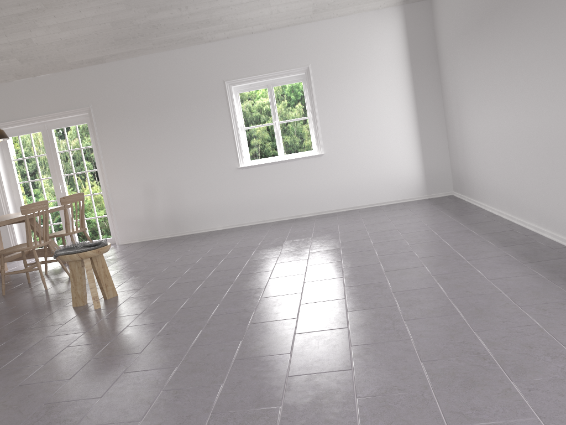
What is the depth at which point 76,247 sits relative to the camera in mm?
4191

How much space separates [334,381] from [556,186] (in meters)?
2.50

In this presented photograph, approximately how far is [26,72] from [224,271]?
188 inches

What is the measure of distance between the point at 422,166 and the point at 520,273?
12.7 ft

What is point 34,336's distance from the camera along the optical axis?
3.53 m

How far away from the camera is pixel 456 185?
6643 mm

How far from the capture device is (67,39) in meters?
6.61

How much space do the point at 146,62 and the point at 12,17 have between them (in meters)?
1.71

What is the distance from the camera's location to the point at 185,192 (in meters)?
7.21

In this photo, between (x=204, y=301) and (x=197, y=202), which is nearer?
(x=204, y=301)

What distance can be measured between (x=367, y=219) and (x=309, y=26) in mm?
2793

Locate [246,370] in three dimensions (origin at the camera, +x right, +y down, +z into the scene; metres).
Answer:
(-0.18, 0.77, 2.40)

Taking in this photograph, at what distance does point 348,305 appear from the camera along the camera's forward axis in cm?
307

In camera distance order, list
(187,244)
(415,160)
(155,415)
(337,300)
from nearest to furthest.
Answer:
1. (155,415)
2. (337,300)
3. (187,244)
4. (415,160)

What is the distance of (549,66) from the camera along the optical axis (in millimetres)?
3448

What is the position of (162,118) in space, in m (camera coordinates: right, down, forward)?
(-1.75, -1.36, 7.08)

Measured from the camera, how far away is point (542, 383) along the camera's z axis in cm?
186

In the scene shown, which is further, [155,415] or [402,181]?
[402,181]

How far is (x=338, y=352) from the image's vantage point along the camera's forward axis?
2.42m

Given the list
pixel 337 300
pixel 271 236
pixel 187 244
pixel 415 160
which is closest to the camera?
pixel 337 300

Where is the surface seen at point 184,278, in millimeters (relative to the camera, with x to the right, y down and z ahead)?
(-912, 609, 4554)

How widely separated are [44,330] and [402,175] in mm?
4938
